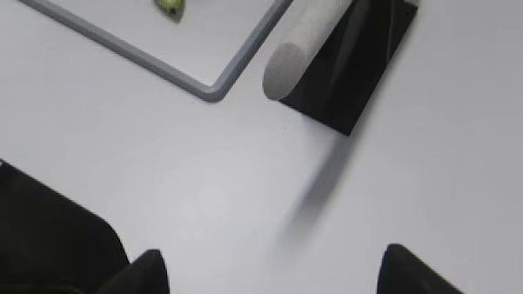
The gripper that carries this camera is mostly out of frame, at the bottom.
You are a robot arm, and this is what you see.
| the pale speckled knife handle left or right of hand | right |
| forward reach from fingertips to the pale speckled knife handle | 119 millimeters |
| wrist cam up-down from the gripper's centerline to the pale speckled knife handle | 51 millimeters up |
